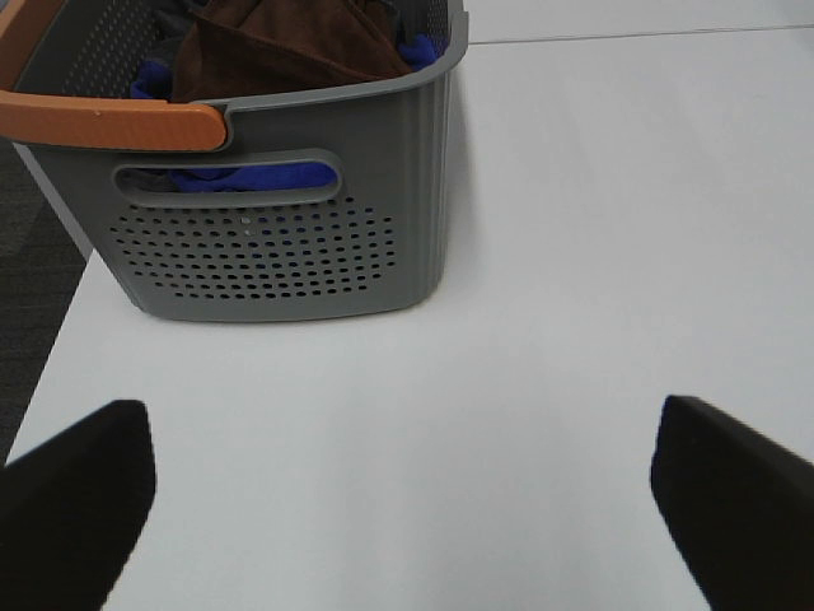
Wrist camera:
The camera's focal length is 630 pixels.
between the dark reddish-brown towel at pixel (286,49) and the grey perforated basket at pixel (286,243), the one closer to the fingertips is the grey perforated basket.
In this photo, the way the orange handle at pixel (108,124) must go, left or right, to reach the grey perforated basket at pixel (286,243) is right.
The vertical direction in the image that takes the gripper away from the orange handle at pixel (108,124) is down.
